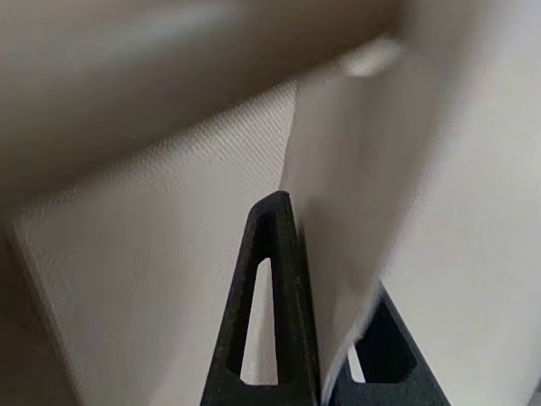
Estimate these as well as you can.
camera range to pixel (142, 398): 266 mm
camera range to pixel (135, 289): 232 mm
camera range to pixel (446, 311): 584 mm
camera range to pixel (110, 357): 238 mm
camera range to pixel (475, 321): 670 mm
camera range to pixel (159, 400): 275 mm
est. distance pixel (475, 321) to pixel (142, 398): 506 mm
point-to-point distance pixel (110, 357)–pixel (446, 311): 428 mm
